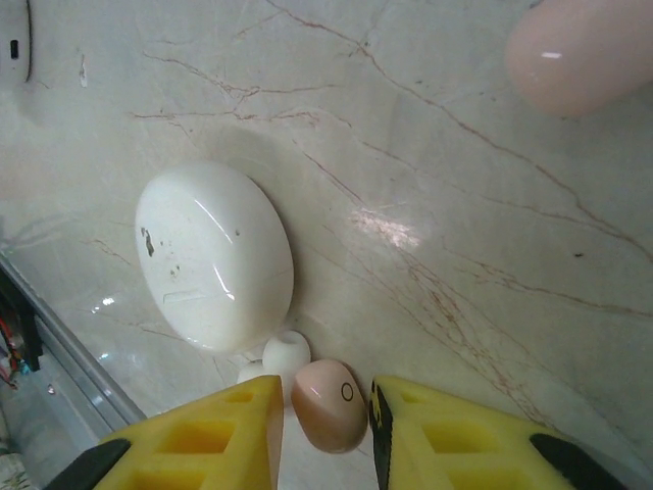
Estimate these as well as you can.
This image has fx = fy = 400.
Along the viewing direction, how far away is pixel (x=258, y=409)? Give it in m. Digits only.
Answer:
0.073
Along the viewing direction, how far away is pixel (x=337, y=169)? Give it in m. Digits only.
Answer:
0.082
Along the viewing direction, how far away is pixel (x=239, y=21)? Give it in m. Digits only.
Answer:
0.087
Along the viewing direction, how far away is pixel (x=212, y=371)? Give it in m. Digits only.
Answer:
0.142
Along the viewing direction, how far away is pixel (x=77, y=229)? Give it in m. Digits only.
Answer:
0.192
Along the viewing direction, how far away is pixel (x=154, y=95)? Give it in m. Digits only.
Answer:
0.116
